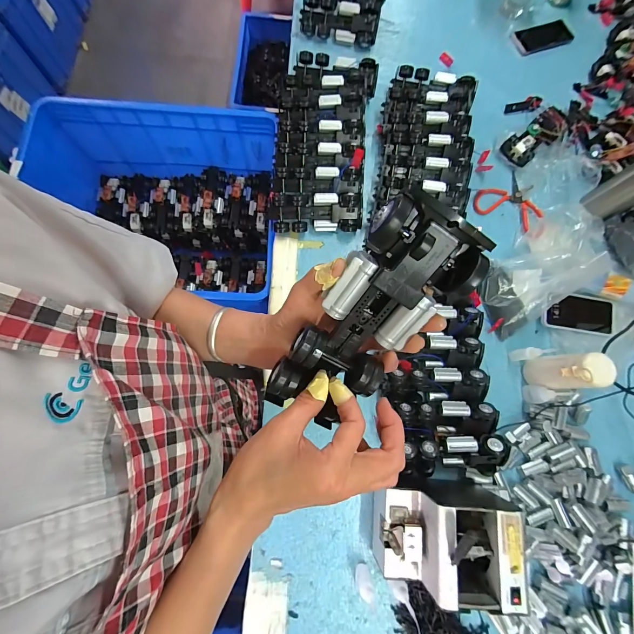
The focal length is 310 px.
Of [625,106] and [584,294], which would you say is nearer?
[584,294]

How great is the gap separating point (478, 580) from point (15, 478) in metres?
0.565

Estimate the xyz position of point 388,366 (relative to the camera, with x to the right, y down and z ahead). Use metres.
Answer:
(0.058, 0.040, 0.247)

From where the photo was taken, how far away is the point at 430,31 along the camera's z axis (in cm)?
79.4

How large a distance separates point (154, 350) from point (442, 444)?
1.629 feet

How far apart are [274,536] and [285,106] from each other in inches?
33.42

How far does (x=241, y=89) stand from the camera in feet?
4.832

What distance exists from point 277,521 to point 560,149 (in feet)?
3.339

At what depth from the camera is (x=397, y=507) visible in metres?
0.475

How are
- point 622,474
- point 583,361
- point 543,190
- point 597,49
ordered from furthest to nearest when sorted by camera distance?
point 597,49
point 543,190
point 622,474
point 583,361

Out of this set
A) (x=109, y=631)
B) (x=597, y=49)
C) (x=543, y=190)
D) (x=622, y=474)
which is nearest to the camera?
(x=109, y=631)

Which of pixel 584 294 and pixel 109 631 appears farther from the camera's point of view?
pixel 584 294

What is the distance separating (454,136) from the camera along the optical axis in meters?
0.667

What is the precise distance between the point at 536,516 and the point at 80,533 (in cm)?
68.6

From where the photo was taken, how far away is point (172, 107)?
28.34 inches

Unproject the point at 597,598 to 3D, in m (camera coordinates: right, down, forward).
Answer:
(0.477, 0.478, 0.518)

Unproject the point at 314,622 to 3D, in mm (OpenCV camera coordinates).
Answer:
(-4, 501, 500)

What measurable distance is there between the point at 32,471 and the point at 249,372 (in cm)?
45.2

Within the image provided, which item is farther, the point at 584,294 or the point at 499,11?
the point at 499,11

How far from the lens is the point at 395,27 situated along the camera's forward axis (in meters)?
0.794

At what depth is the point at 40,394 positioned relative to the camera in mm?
166

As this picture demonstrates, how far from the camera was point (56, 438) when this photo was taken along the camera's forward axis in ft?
0.546

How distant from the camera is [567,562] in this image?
0.511m
